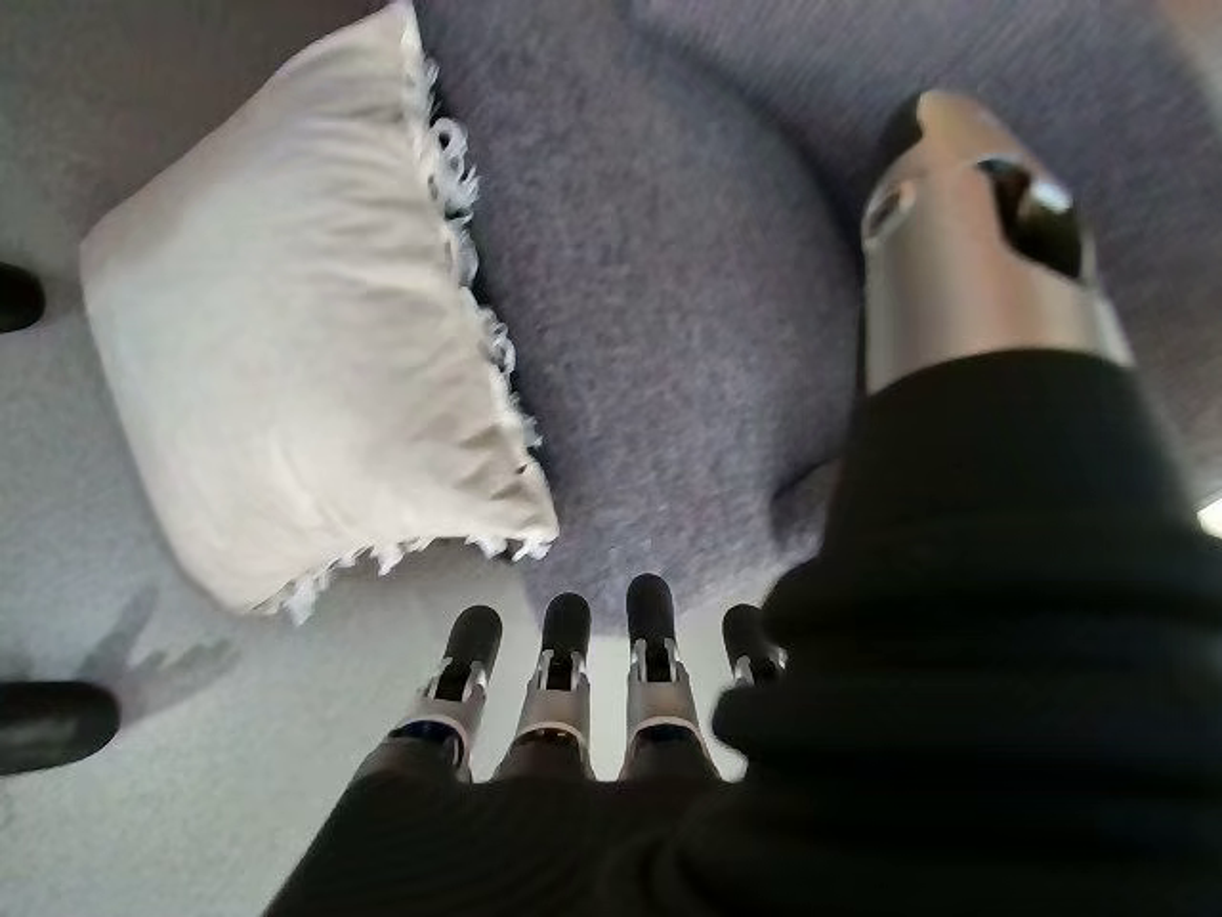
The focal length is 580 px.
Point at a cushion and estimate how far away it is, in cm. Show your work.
Location: (308, 367)
Opposite edges: (246, 106), (359, 553)
Span in the image = √((359 - 246)² + (553 - 106)²) = 461 px
Real span ≈ 34.1 cm
Distance from the camera = focal length × real span / span in the image = 580 × 34.1 / 461 = 42.9 cm
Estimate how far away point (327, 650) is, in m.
0.61
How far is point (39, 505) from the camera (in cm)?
50.2
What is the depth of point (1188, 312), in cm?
55.7
